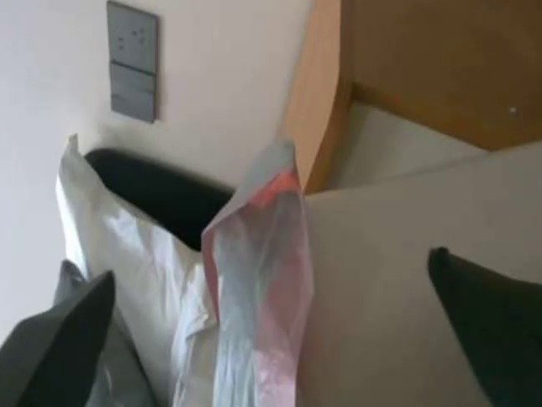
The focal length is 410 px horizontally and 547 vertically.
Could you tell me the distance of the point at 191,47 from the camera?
28.05 inches

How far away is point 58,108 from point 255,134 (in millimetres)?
408

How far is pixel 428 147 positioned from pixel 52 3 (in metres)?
0.650

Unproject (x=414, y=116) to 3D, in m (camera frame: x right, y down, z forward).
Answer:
(0.114, -0.052, 0.340)

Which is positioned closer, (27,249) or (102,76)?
(102,76)

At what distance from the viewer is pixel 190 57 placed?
2.373ft

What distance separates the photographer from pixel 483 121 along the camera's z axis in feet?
1.130

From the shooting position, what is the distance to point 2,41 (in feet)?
2.426

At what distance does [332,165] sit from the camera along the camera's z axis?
366 millimetres

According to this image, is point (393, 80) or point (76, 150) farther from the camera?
point (76, 150)

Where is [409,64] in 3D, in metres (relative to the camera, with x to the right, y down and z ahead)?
(0.116, -0.087, 0.359)

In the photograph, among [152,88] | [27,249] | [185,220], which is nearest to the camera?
[152,88]

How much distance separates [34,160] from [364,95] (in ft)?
2.755

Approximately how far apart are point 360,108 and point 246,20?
0.392 m

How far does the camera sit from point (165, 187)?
2.822ft

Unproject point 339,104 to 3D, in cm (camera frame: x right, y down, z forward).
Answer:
(5.2, -5.7, 32.4)

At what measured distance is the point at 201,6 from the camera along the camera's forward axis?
2.199 ft

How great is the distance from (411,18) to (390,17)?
2.3 cm

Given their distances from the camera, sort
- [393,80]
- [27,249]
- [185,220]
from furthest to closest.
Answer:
[27,249], [185,220], [393,80]

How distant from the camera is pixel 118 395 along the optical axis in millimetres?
693

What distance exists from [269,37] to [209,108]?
163 mm

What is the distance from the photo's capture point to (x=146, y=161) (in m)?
0.869
